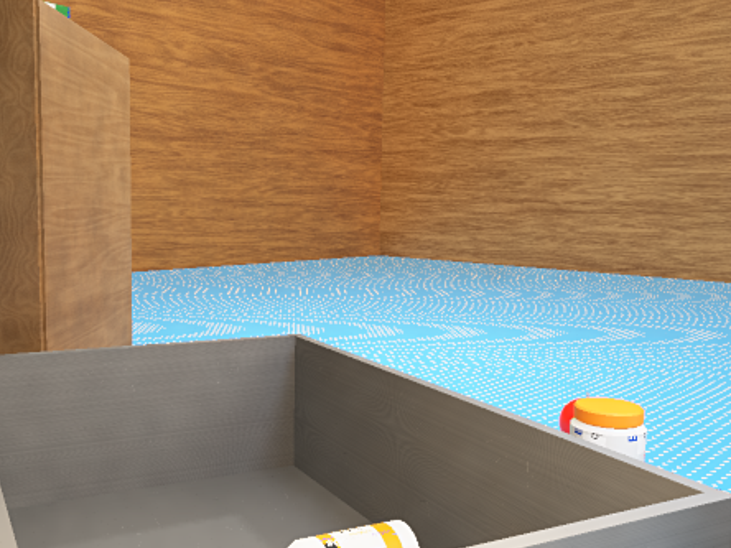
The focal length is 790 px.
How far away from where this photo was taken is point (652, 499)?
513mm

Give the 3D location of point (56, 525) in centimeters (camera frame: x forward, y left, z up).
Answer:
(78.3, 31.7, -25.8)

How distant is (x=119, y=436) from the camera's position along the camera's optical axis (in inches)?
34.42

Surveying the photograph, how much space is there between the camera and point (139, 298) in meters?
2.563

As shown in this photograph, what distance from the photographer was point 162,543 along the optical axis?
0.752 m

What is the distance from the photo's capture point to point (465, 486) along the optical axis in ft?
2.242

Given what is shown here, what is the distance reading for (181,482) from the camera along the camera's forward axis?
0.915 m

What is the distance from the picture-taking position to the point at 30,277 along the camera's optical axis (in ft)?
2.752

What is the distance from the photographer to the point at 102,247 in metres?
1.058

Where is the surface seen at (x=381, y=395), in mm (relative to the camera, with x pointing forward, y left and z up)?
(800, -15, -124)

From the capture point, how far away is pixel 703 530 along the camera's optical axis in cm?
46.4

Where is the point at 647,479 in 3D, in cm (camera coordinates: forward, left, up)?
(51.6, -18.1, -13.3)
